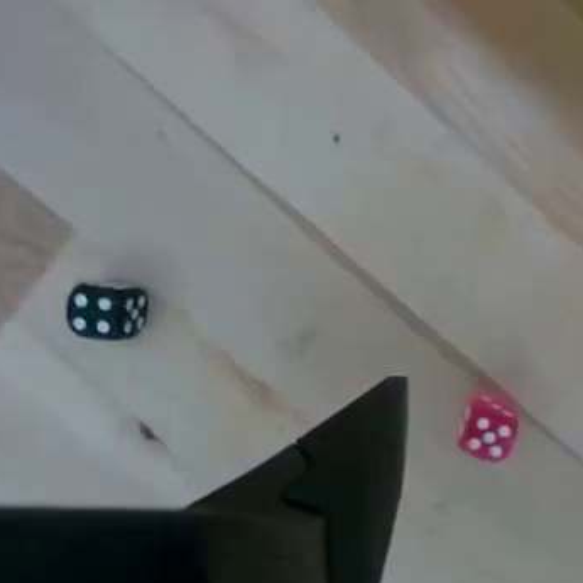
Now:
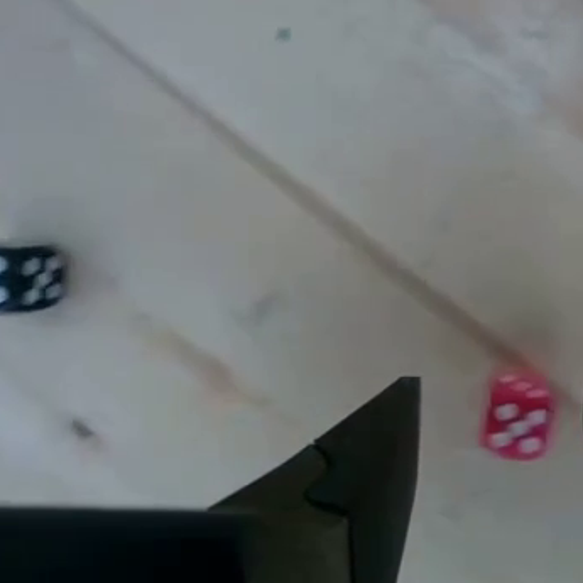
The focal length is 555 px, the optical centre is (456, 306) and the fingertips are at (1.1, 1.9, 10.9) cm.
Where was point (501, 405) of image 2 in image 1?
[476, 418]
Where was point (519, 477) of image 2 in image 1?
[492, 476]
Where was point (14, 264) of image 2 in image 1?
[118, 302]
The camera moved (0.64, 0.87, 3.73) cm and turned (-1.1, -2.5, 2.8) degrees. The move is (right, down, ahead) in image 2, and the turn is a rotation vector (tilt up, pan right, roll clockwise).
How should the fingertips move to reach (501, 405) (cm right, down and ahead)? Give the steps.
In image 1: (476, 418)
Lens distortion: small
Corrected for the turn = (476, 418) rotated by (1.1, 2.5, -2.8) degrees = (505, 406)
Disparity in x = 505 - 501 = 4 px, too small to triangulate
Estimated depth ≈ 12.2 cm
Right of the camera = (x - centre x) × depth / focal length = (501 - 456) × 12.2 / 555 = 1.0 cm
Down from the camera = (y - centre y) × depth / focal length = (405 - 306) × 12.2 / 555 = 2.2 cm
From the fingertips = (right, down, depth) - fingertips = (1.0, 2.2, 12.2) - (1.1, 1.9, 10.9) = (-0.1, 0.3, 1.3) cm
If I closed now, would that point be between the fingertips? maybe
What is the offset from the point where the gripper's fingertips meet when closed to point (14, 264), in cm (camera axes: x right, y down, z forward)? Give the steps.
In image 1: (118, 302)
Lens distortion: small
Corrected for the turn = (118, 302) rotated by (1.1, 2.5, -2.8) degrees = (150, 307)
Disparity in x = 150 - 14 = 136 px
Pixels from centre = 150 - 456 = -306 px
Depth = (focal length × move right - pixels from centre × move ahead) / disparity = (555 × 0.64 - (-306) × 3.73) / 136 = (355.2 - (-1141.38)) / 136 = 1496.58 / 136 = 11.0 cm
Right of the camera = (x - centre x) × depth / focal length = (14 - 456) × 11.0 / 555 = -8.8 cm
Down from the camera = (y - centre y) × depth / focal length = (264 - 306) × 11.0 / 555 = -0.8 cm
From the fingertips = (right, down, depth) - fingertips = (-8.8, -0.8, 11.0) - (1.1, 1.9, 10.9) = (-9.9, -2.7, 0.1) cm
If I closed now, would that point be between the fingertips? no
